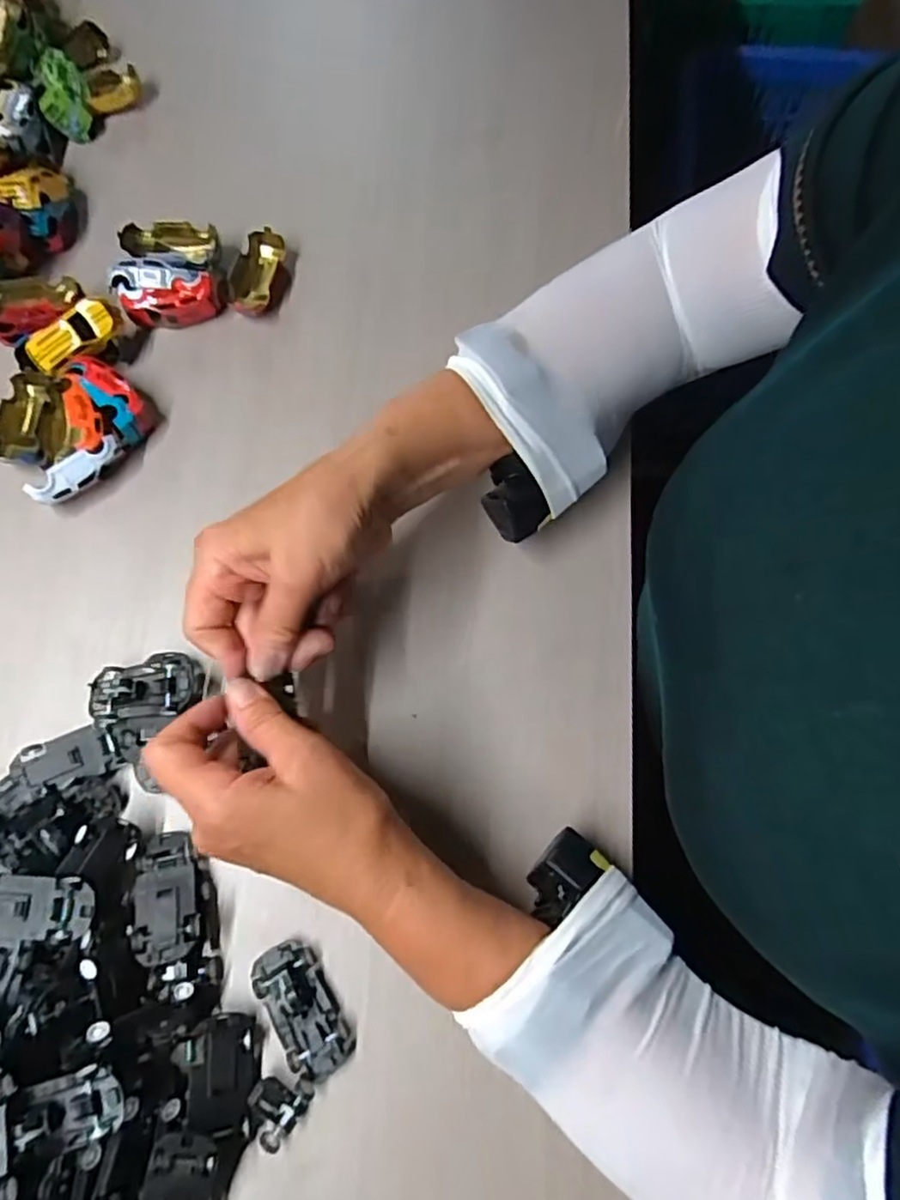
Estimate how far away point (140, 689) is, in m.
0.373
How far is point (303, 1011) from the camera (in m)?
0.335
